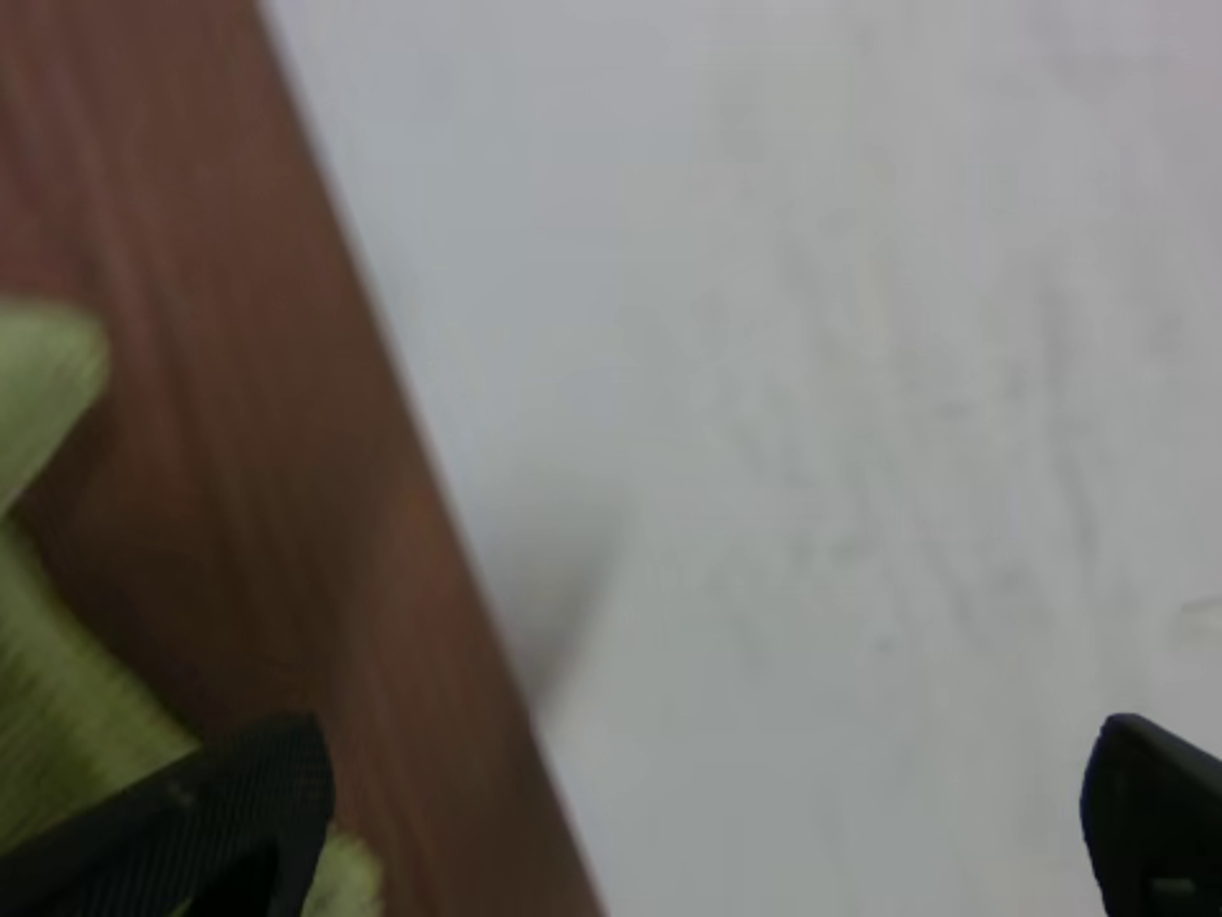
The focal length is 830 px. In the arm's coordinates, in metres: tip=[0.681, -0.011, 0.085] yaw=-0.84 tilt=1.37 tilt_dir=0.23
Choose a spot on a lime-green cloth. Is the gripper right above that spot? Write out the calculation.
Lime-green cloth: at (21, 727)
Spot straight below the gripper: (144, 804)
Error right in the image ≈ -0.022 m
Error up in the image ≈ 0.006 m
Image right, in the arm's axes = (cos(yaw), sin(yaw)) = (cos(-0.84), sin(-0.84)) = (0.667, -0.745)
Image up, in the arm's axes = (-sin(yaw), cos(yaw)) = (0.745, 0.667)
Move = error right × image right + error up × image up = -0.022 × (0.667, -0.745) + 0.006 × (0.745, 0.667) = (-0.010, 0.020) m
Target = tip + move = (0.681, -0.011) + (-0.010, 0.020) = (0.671, 0.009) m
Distance to move = √((-0.010)² + 0.020²) = 0.022 m
Lined up (within 0.02 m)? 0.022 ≥ 0.02, so no
